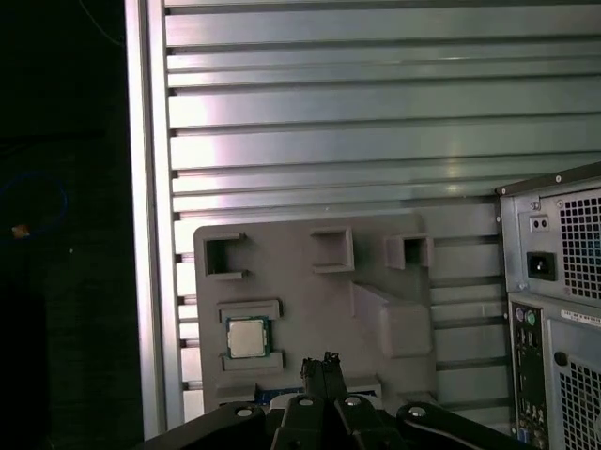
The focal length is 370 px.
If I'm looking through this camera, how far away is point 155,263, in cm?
Depth: 35.0cm.

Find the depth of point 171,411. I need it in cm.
Estimated at 34.3cm.

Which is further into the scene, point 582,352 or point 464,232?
That would be point 464,232.

